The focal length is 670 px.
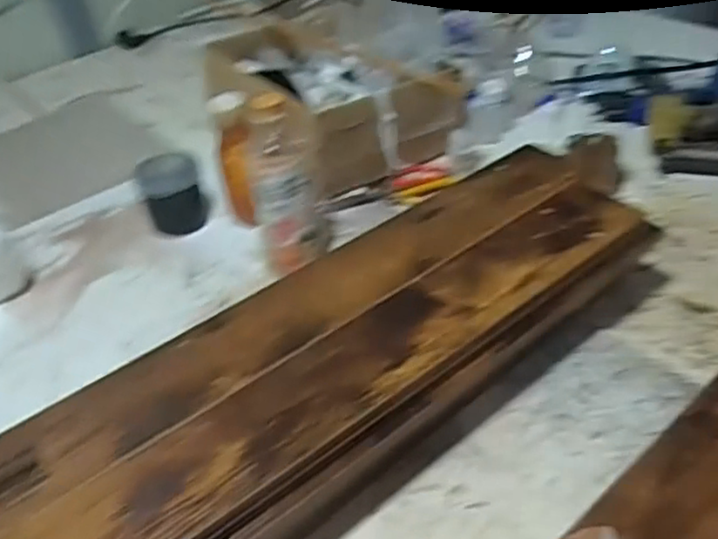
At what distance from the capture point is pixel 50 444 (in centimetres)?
49.4

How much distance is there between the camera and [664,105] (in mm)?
942

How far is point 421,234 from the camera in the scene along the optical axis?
2.155 ft

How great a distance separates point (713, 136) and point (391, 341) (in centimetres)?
63.2

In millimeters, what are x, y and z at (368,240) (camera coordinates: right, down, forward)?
(9, -28, 652)

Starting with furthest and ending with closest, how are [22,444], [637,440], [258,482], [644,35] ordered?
[644,35], [637,440], [22,444], [258,482]

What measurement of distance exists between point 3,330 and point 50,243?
0.529 ft

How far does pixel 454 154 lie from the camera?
36.37 inches

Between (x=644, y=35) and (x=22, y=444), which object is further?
(x=644, y=35)

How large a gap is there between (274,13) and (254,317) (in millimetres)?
944

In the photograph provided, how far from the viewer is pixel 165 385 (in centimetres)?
51.8

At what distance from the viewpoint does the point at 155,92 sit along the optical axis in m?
1.191

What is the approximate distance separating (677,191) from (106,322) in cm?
71.4

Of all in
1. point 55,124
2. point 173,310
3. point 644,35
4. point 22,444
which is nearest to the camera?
point 22,444

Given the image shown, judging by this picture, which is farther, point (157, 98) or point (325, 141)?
point (157, 98)

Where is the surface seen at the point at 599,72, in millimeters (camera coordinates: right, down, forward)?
(398, -326, 1113)

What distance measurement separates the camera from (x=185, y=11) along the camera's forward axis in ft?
4.830

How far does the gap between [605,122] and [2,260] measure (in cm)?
84.9

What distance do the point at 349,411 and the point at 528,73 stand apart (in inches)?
30.62

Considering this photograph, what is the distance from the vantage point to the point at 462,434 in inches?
23.06

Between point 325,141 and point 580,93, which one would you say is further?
point 580,93

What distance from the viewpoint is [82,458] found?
1.553 feet

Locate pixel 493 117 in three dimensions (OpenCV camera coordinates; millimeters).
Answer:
(200, -226, 997)
